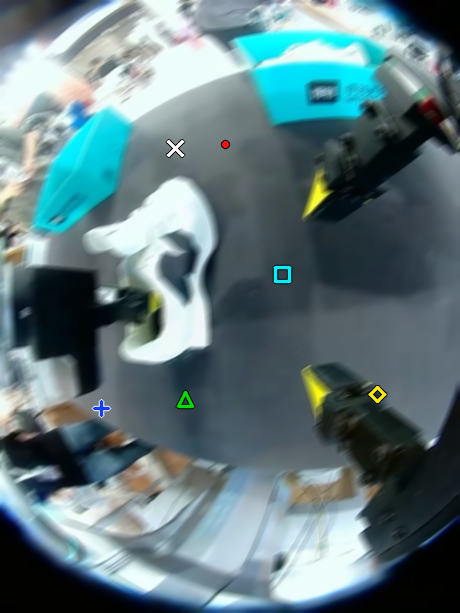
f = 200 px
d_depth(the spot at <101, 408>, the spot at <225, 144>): 10.1 centimetres
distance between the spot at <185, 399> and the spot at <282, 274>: 27.3 centimetres
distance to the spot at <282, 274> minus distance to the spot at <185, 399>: -4.5 centimetres
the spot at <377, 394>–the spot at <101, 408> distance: 63.8 centimetres
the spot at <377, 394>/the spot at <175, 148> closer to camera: The spot at <377, 394>
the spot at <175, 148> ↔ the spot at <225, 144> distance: 12.8 centimetres
